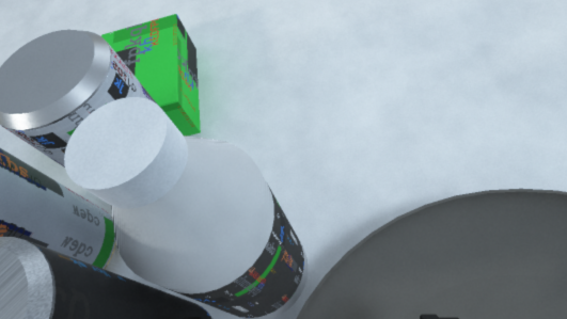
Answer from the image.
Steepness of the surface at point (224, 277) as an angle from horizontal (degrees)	90
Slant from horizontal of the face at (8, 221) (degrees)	90
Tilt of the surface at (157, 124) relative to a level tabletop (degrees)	0
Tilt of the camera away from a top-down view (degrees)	33
